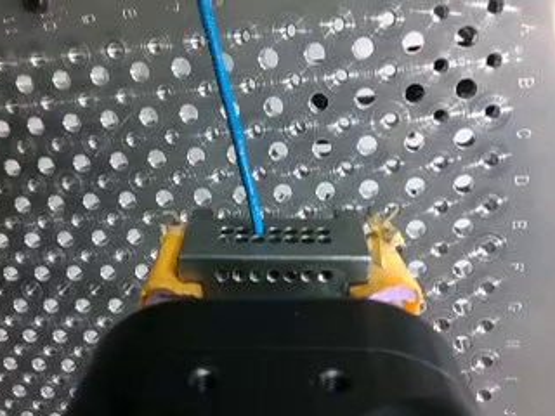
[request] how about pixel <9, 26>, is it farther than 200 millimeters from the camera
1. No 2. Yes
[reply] 2
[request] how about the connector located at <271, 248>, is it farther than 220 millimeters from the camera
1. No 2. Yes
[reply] 1
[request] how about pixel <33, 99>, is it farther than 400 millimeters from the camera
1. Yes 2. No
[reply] 2
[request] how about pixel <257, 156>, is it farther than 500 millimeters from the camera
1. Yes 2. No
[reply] 2
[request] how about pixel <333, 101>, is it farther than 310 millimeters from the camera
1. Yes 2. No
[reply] 2
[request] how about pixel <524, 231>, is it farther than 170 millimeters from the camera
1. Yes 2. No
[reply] 1
